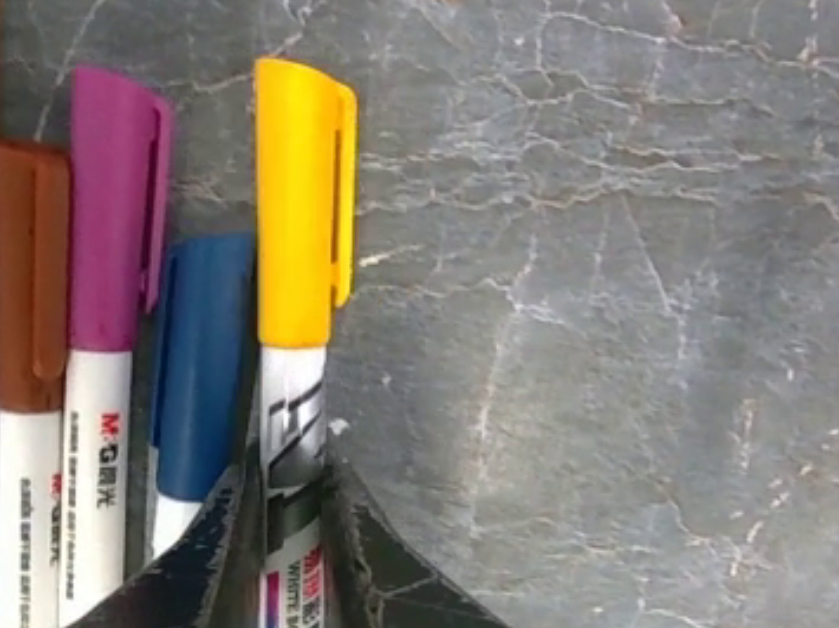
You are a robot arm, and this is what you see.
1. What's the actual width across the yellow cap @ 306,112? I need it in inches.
0.6 inches
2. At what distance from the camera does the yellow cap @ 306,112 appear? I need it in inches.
5.2 inches
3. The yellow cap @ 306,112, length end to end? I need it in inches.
1.6 inches
